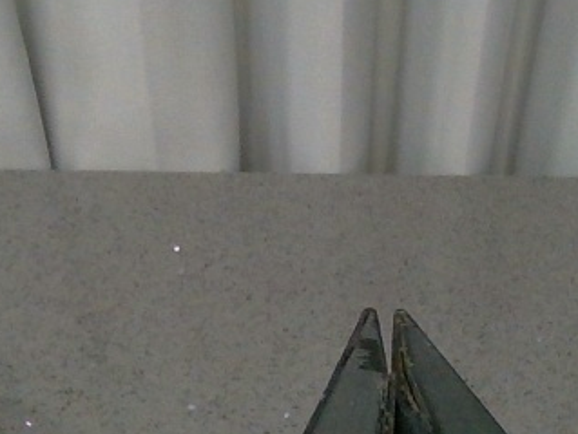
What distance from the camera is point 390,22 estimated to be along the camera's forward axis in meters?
0.625

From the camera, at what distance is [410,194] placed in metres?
0.647

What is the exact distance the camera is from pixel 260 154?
69.4 cm

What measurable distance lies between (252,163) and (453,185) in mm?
192

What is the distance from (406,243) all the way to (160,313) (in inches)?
8.02

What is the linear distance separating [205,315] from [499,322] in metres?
0.206

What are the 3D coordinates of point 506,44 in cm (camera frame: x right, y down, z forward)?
(18.8, -15.0, 60.9)

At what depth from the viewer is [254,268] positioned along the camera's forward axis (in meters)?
0.559

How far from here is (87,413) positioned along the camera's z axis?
0.447 meters

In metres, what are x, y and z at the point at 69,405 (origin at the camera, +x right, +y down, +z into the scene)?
(-0.133, 0.115, 0.451)

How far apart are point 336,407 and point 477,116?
597mm

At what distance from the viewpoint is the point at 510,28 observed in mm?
604

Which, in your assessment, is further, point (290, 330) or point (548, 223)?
point (548, 223)

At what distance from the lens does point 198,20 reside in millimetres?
581

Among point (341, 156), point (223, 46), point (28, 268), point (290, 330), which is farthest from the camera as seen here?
point (341, 156)

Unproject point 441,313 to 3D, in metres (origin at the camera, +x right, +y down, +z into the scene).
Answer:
(0.108, 0.068, 0.516)

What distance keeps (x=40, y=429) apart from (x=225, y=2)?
34.7 centimetres

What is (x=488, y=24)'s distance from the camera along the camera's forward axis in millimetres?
586

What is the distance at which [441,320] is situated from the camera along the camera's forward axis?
20.02 inches

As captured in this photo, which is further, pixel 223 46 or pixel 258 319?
pixel 223 46

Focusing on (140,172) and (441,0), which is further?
(140,172)

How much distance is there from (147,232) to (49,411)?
185mm

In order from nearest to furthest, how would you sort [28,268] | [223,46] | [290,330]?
[290,330], [28,268], [223,46]
